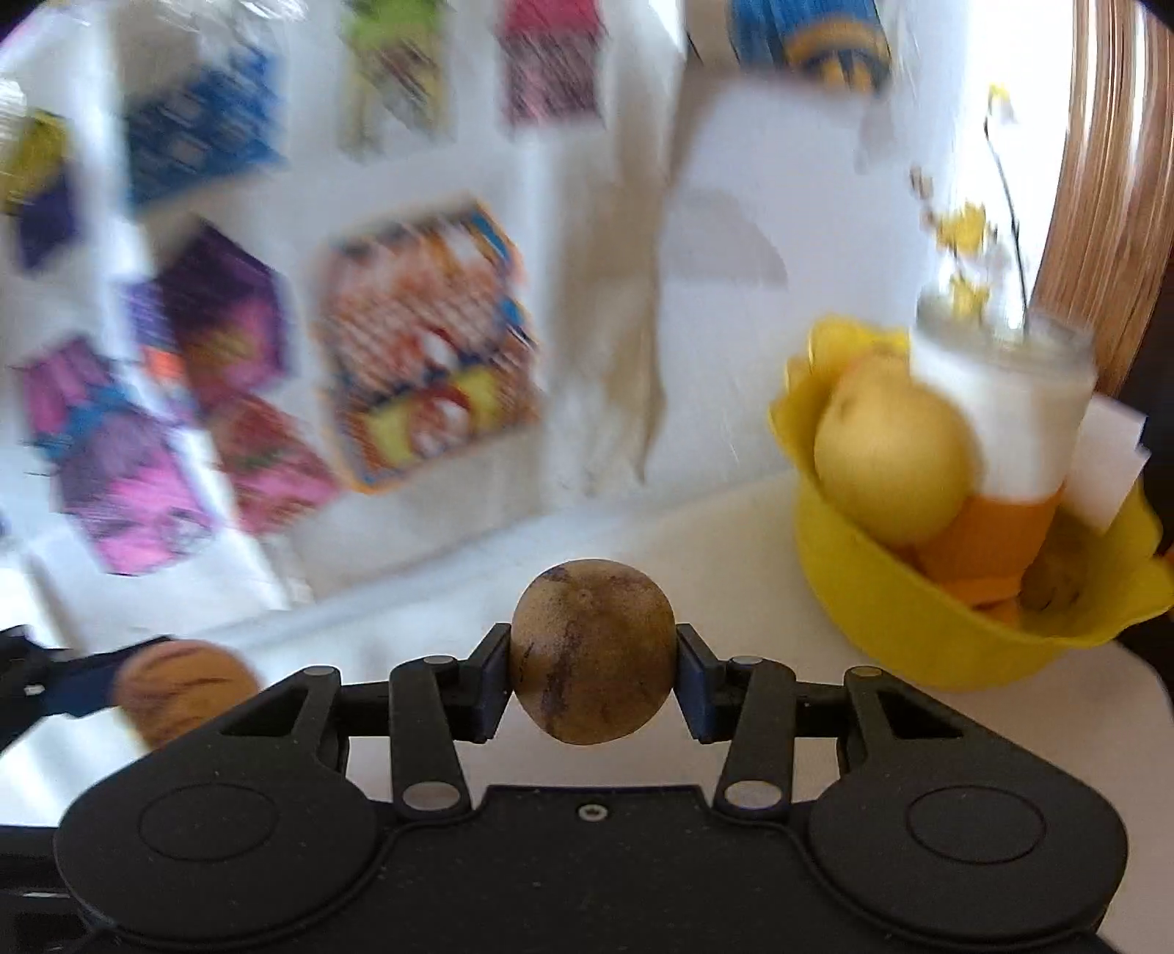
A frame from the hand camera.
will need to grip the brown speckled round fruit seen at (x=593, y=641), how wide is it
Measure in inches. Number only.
1.5
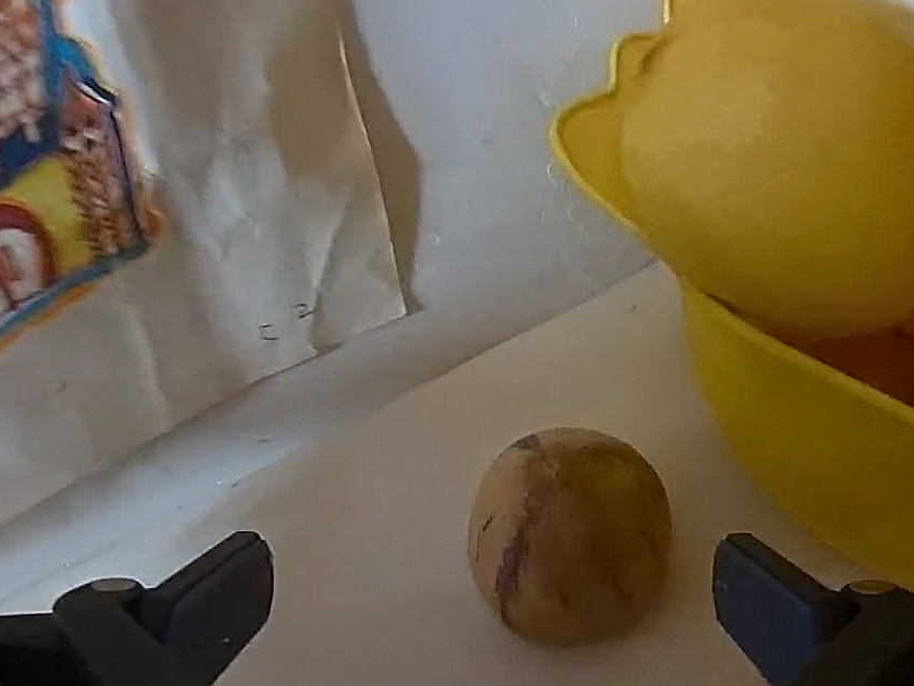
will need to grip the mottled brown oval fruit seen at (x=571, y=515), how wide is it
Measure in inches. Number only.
1.8
